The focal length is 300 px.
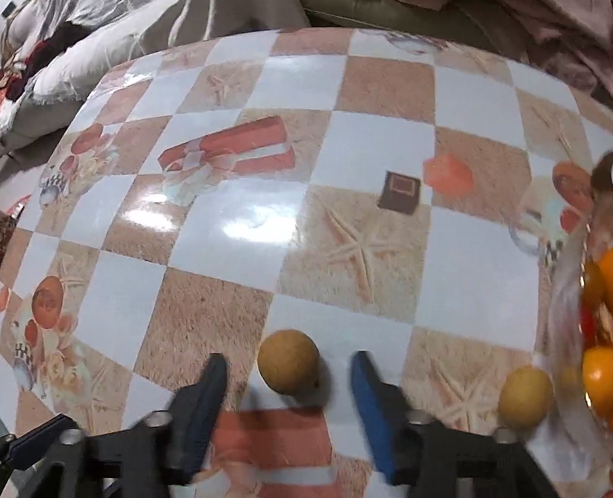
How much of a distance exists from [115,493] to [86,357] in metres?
0.09

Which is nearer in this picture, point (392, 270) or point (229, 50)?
point (392, 270)

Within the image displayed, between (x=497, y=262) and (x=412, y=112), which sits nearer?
(x=497, y=262)

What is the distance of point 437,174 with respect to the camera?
6.02 inches

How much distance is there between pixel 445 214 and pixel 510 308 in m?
0.06

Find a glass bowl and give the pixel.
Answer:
(561, 342)

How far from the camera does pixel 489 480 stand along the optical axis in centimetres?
5.0

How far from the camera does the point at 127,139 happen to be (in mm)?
219

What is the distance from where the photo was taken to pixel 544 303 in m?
0.12

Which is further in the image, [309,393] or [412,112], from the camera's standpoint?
[412,112]

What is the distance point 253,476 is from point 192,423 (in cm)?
6.6

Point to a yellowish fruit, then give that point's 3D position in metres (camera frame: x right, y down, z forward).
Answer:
[525, 397], at (0.087, 0.054, 0.084)

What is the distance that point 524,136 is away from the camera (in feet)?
0.51

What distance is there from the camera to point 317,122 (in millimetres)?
181

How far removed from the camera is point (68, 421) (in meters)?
0.12

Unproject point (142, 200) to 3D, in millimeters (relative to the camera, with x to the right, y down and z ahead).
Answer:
(-110, -36, 183)

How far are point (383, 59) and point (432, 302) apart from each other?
0.18 meters

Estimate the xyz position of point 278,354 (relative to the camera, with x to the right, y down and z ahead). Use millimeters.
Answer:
(-10, 39, 108)

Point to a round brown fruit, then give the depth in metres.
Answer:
(288, 361), 0.106 metres

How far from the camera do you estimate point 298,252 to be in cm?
14.7
